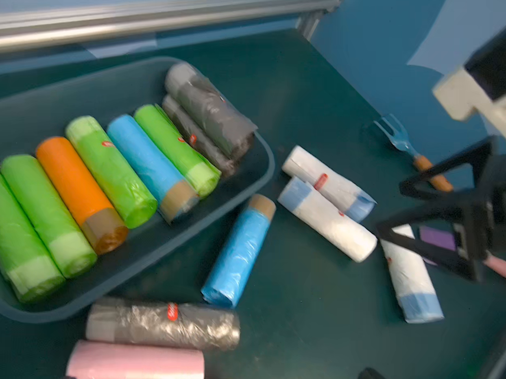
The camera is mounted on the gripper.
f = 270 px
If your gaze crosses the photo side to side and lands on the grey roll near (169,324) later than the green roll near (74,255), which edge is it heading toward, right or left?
right
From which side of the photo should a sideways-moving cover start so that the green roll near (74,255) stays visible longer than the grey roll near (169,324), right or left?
right
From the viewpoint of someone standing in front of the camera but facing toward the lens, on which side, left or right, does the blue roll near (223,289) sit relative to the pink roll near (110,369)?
left
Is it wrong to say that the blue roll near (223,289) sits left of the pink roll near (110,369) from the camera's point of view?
yes
